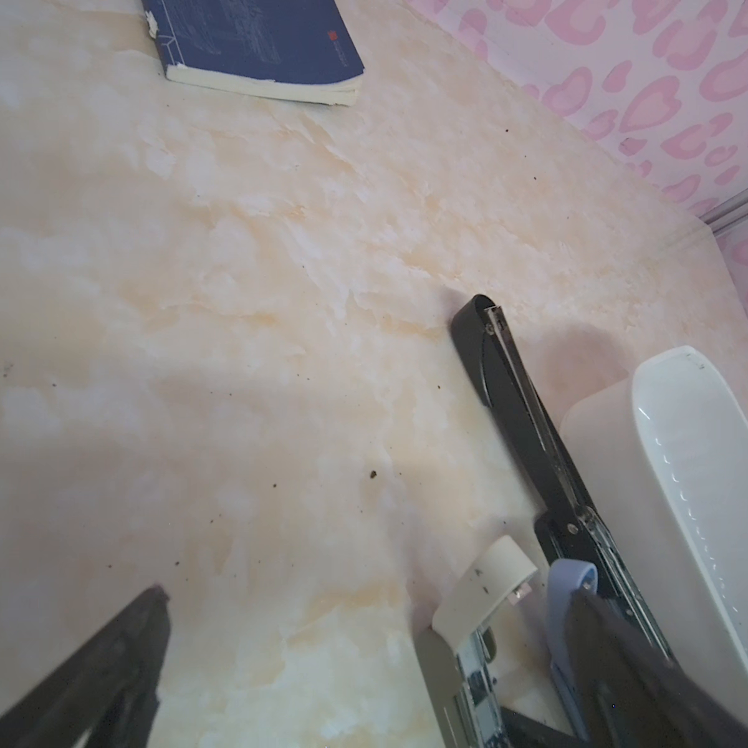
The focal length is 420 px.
* **finger-to-blue book gap:** 305 mm.
